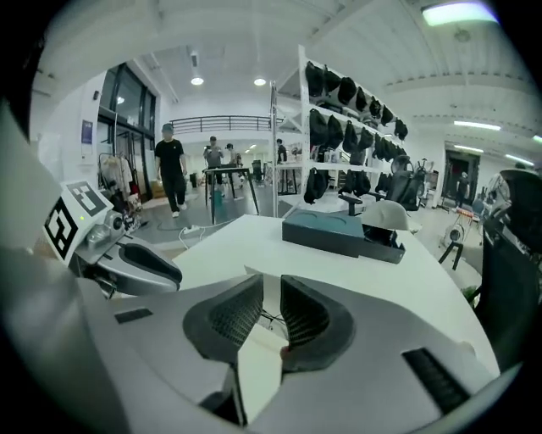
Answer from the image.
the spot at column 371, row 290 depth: 211 millimetres
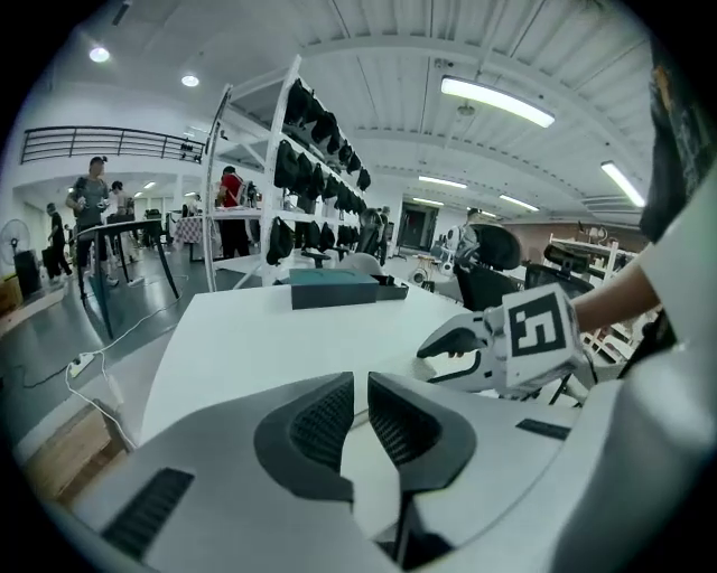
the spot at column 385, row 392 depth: 90 millimetres
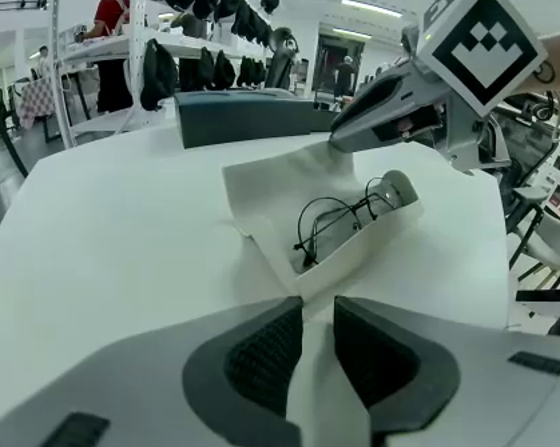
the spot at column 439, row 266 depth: 141 millimetres
